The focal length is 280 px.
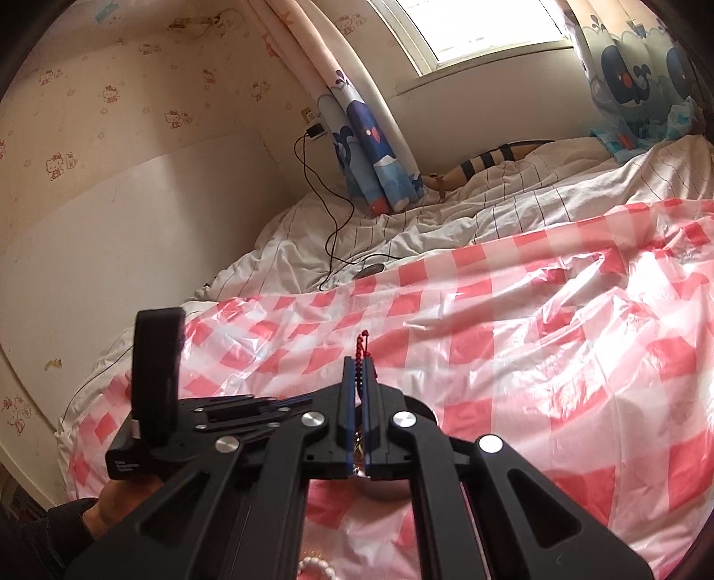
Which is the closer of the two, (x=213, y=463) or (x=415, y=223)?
(x=213, y=463)

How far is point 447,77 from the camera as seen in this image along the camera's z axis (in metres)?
0.670

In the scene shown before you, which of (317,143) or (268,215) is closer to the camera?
(317,143)

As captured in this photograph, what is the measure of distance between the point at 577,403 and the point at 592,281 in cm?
19.3

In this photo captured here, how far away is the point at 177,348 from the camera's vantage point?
12.3 centimetres

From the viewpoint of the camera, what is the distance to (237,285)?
0.678 metres

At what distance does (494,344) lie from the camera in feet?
0.951

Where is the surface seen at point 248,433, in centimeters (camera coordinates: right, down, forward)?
(-6.6, 8.1, 14.3)

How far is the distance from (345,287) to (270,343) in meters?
0.209

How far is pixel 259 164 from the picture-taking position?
3.490 feet

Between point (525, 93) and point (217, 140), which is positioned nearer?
point (525, 93)

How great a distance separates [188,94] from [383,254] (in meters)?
1.121

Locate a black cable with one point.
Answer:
(330, 206)

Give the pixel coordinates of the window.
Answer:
(482, 31)

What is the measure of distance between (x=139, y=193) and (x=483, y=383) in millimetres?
1028

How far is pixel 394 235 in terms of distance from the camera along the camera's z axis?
0.741 metres

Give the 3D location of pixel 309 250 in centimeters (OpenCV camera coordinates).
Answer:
(-14.3, -14.6, 79.7)

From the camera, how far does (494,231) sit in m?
0.515

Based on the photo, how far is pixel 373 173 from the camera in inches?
30.35
